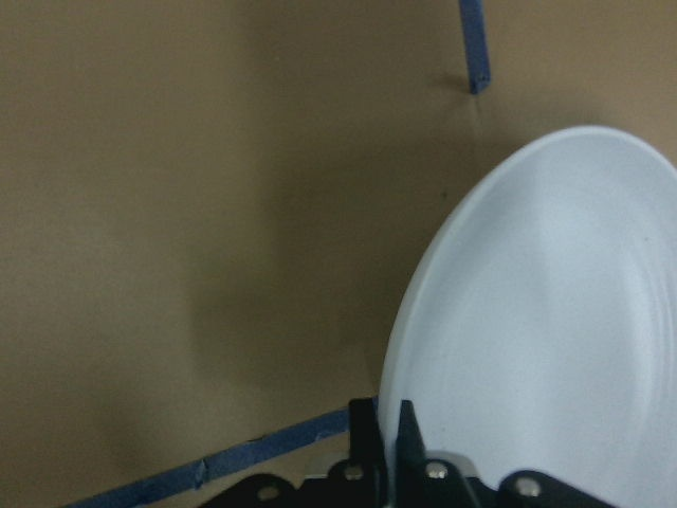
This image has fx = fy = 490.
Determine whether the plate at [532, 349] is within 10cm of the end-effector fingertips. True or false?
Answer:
true
